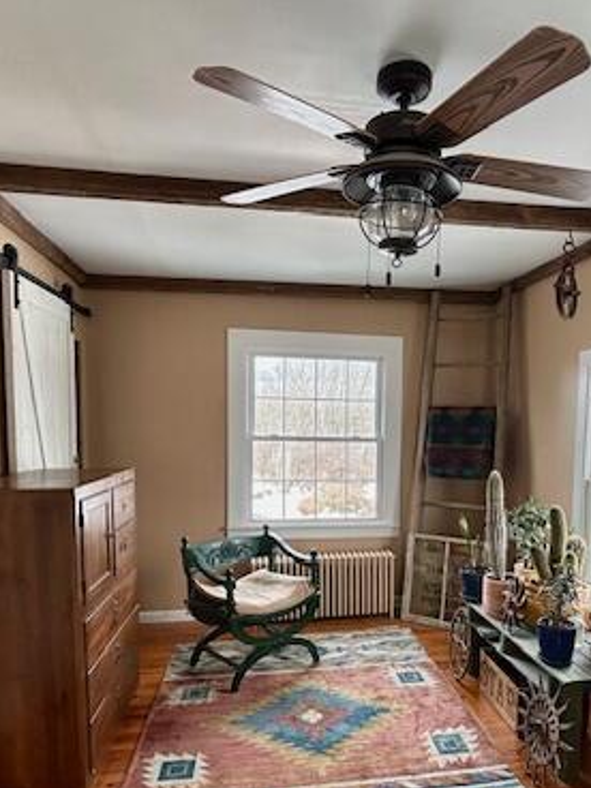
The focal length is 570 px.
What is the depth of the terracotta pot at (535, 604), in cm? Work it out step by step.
Edge pixels: (535, 585), (531, 629)
Real span ≈ 22.3 cm
Apparent span = √((535 − 531)² + (629 − 585)²) = 44 px
Depth = focal length × real span / apparent span = 570 × 22.3 / 44 = 288.9 cm
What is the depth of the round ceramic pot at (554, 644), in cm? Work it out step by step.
Edge pixels: (559, 620), (559, 669)
Real span ≈ 20.7 cm
Apparent span = 669 − 620 = 49 px
Depth = focal length × real span / apparent span = 570 × 20.7 / 49 = 240.8 cm
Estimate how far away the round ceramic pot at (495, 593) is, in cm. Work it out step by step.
Edge pixels: (494, 576), (495, 618)
Real span ≈ 22.3 cm
Apparent span = √((495 − 494)² + (618 − 576)²) = 42 px
Depth = focal length × real span / apparent span = 570 × 22.3 / 42 = 302.6 cm
